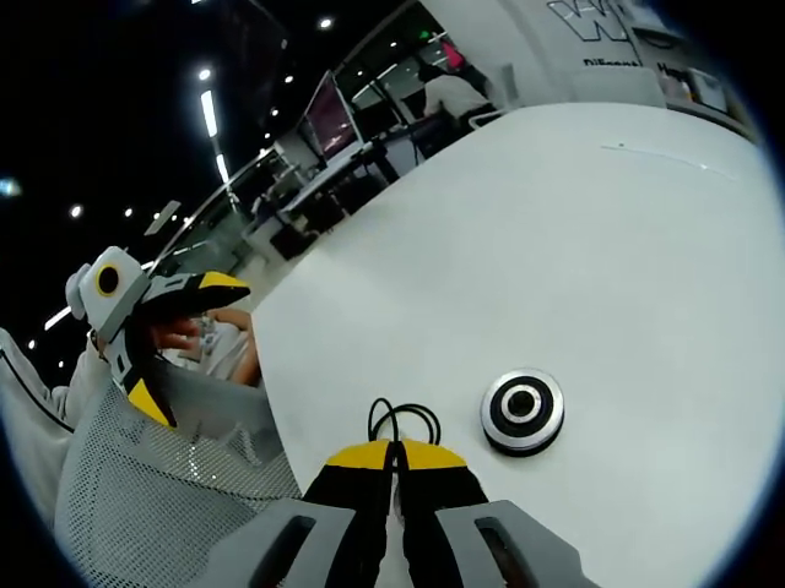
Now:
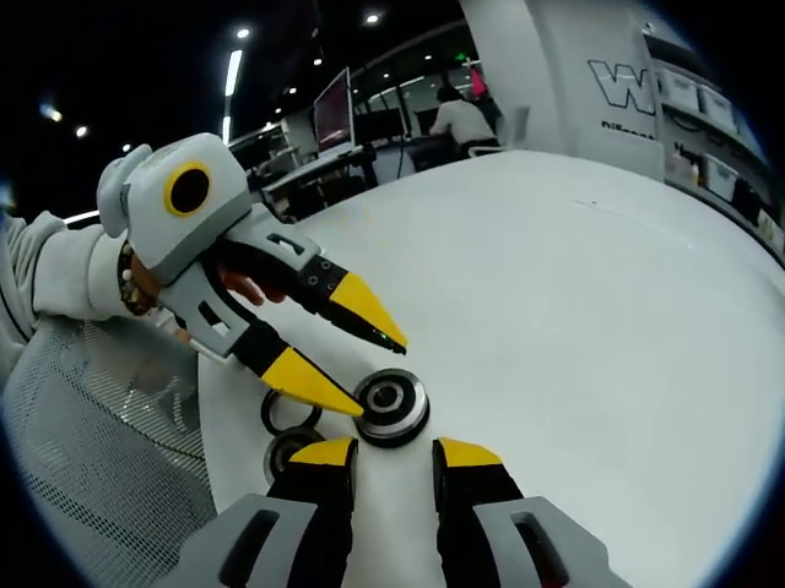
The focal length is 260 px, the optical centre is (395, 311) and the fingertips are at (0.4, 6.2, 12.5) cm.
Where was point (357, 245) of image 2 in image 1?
[392, 244]
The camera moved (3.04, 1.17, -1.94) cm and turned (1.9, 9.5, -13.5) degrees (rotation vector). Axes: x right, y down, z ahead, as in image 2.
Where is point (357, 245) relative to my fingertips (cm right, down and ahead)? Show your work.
In image 1: (392, 244)
Lens distortion: too large to triangulate
Estimated depth ≈ 33.8 cm
Right of the camera ≈ -5.1 cm
Down from the camera ≈ -8.9 cm
Offset = (right, down, depth) - fingertips = (-5.1, -8.9, 33.8) - (0.4, 6.2, 12.5) = (-5.5, -15.1, 21.3) cm
Would closing now pinch that exact spot? no
